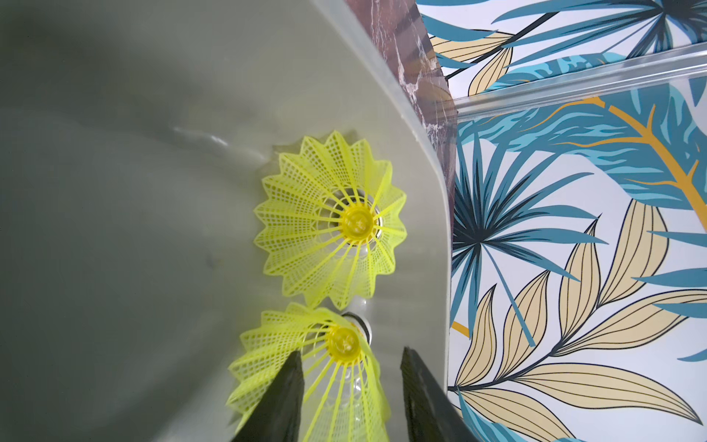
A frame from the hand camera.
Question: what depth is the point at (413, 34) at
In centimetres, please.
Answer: 27.8

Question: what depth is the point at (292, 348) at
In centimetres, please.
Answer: 11.4

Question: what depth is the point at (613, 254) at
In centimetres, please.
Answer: 41.3

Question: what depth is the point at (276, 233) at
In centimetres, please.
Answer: 11.1

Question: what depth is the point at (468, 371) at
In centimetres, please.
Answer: 51.5

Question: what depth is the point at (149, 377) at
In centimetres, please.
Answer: 7.5

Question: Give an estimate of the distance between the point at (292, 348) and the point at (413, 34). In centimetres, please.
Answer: 31.4

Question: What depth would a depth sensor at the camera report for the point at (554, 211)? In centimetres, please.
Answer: 46.0

